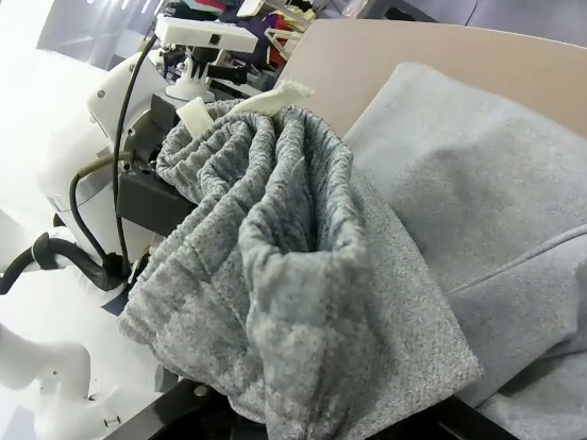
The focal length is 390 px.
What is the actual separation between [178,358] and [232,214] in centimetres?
4.0

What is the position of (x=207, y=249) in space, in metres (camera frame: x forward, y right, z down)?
(0.094, -0.021, 0.007)

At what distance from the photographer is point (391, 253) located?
0.100 m

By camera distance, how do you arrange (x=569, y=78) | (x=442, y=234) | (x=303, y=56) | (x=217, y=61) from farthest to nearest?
1. (x=303, y=56)
2. (x=217, y=61)
3. (x=442, y=234)
4. (x=569, y=78)

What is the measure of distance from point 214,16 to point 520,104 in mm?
3768

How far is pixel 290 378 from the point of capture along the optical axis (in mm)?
77

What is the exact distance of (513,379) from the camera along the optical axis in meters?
0.145

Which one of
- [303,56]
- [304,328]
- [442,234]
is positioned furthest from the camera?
[303,56]

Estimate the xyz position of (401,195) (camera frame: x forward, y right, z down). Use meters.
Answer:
(0.258, 0.074, -0.017)

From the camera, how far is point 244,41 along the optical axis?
0.884ft

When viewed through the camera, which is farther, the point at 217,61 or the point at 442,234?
the point at 217,61

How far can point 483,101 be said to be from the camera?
0.216m

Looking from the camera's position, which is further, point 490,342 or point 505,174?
point 505,174

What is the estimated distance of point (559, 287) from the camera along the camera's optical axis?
140mm

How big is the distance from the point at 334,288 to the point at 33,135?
14.140 ft

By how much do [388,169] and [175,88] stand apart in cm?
17.4

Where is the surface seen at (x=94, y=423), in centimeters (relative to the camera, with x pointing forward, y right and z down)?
(60.7, -39.2, 39.3)

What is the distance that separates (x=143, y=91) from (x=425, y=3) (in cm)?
210.7

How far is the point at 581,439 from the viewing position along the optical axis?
0.105m

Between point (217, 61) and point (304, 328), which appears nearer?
point (304, 328)

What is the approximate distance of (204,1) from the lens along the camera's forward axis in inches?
126.48

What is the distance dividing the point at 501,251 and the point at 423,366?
122 mm

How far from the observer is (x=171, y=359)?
0.294 ft
